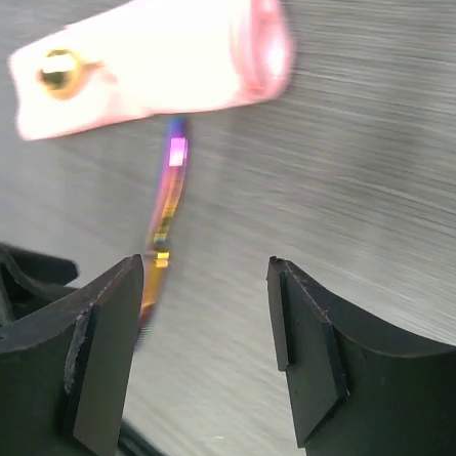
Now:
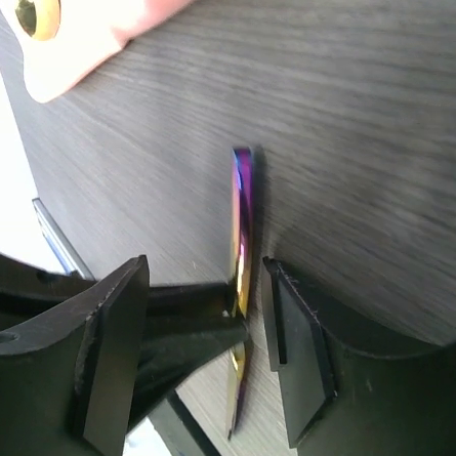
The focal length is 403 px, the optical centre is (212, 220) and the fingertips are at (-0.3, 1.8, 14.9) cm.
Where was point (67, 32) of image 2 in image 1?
[89, 96]
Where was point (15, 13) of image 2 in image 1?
[41, 73]
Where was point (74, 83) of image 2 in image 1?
[77, 131]
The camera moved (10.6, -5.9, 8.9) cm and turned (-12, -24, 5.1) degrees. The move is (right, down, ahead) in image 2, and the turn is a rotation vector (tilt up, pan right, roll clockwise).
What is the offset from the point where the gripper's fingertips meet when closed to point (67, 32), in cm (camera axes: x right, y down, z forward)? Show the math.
Same point in image 1: (89, 96)
Lens distortion: small
Corrected for the turn = (89, 96) rotated by (12, 24, -5.1) degrees = (244, 8)
Disparity in x = 244 - 67 = 177 px
Pixels from centre = 244 - 212 = 32 px
Depth = (focal length * move right - pixels from centre * move ahead) / disparity = (403 * 10.6 - 32 * 8.9) / 177 = (4271.8 - 284.8) / 177 = 3987 / 177 = 22.5 cm
Right of the camera ~ -8.2 cm
Down from the camera ~ -10.7 cm
From the fingertips = (right, down, depth) - fingertips = (-8.2, -10.7, 22.5) - (-0.3, 1.8, 14.9) = (-7.9, -12.5, 7.6) cm
Would the fingertips close on that exact spot? no
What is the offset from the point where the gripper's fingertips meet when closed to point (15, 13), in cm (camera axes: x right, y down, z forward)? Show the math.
Same point in image 1: (41, 73)
Lens distortion: small
Corrected for the turn = (41, 73) rotated by (12, 24, -5.1) degrees = (196, -4)
Disparity in x = 196 - 15 = 181 px
Pixels from centre = 196 - 212 = -16 px
Depth = (focal length * move right - pixels from centre * move ahead) / disparity = (403 * 10.6 - (-16) * 8.9) / 181 = (4271.8 - (-142.4)) / 181 = 4414.2 / 181 = 24.4 cm
Right of the camera ~ -12.1 cm
Down from the camera ~ -12.7 cm
From the fingertips = (right, down, depth) - fingertips = (-12.1, -12.7, 24.4) - (-0.3, 1.8, 14.9) = (-11.8, -14.5, 9.5) cm
Would the fingertips close on that exact spot? no
